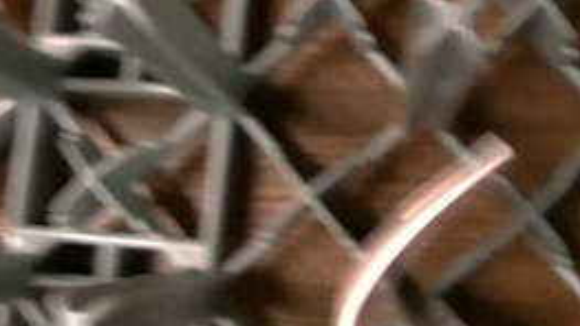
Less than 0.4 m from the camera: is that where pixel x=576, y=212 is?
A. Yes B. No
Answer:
A
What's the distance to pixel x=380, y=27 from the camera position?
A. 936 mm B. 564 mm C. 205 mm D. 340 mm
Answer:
C
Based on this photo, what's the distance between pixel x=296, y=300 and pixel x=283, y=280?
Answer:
6 mm
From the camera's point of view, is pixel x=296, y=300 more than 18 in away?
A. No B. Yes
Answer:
A
